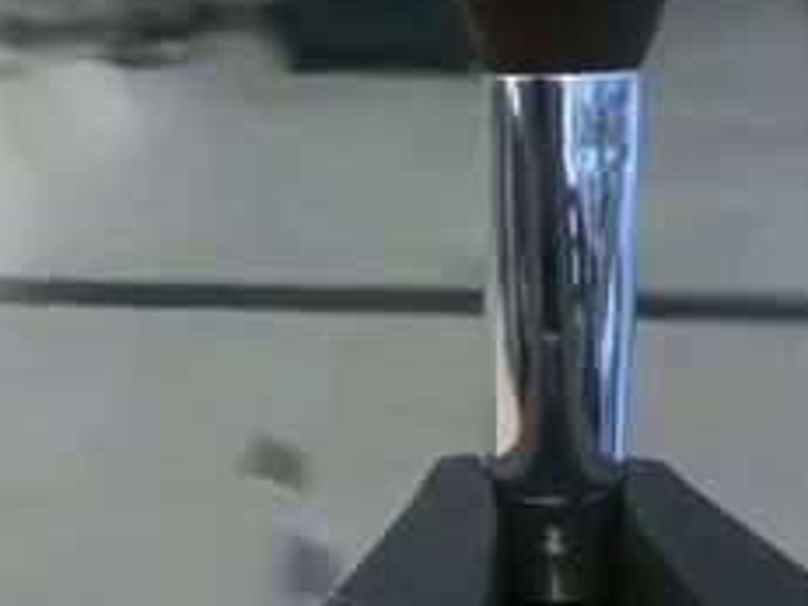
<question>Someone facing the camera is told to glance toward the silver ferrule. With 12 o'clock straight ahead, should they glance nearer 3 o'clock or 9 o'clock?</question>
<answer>9 o'clock</answer>
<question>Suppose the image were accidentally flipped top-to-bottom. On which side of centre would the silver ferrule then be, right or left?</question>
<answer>right</answer>
